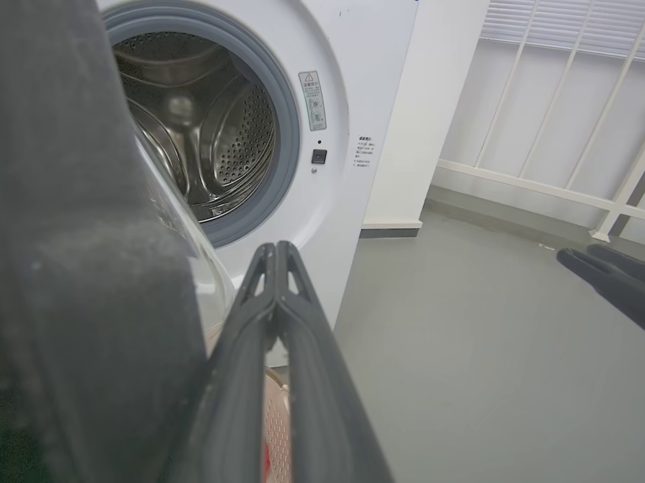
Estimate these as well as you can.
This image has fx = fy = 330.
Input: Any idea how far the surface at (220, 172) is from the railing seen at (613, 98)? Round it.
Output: 1.7 m
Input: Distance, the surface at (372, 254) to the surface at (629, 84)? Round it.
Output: 1.3 m
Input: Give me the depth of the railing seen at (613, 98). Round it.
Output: 1.5 m
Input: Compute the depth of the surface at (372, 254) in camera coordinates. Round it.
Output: 1.3 m
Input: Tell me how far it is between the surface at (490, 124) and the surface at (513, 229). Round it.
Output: 0.5 m
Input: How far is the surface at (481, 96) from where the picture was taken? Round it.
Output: 1.7 m
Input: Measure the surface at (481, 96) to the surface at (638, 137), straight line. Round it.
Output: 0.7 m
